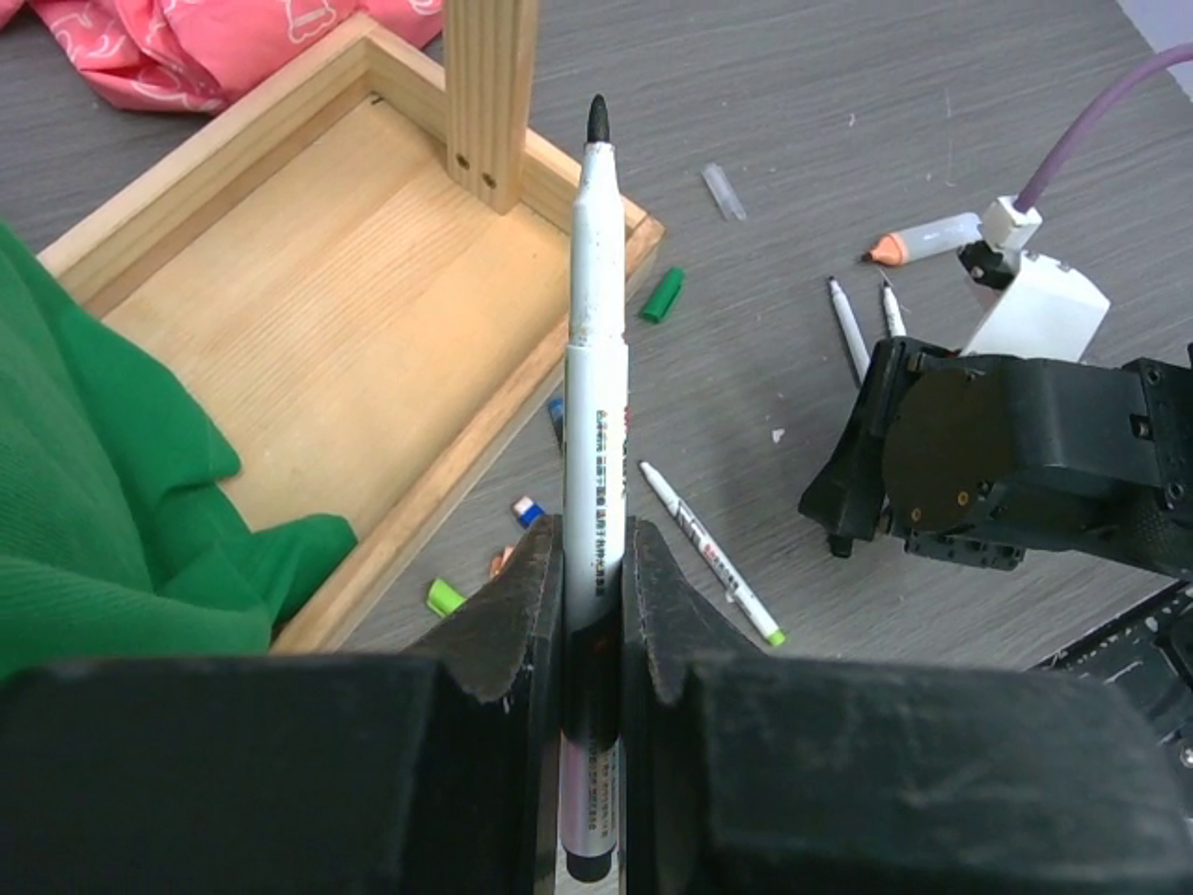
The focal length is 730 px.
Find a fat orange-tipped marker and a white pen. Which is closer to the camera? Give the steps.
Fat orange-tipped marker: pixel (938, 237), depth ≈ 51.6 cm
White pen: pixel (739, 592), depth ≈ 41.5 cm
Compare the depths: 41.5 < 51.6
Closer to the camera: white pen
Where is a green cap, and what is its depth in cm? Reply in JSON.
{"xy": [657, 308], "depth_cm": 46.2}
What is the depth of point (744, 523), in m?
0.437
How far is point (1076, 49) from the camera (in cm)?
62.6
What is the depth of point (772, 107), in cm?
54.4
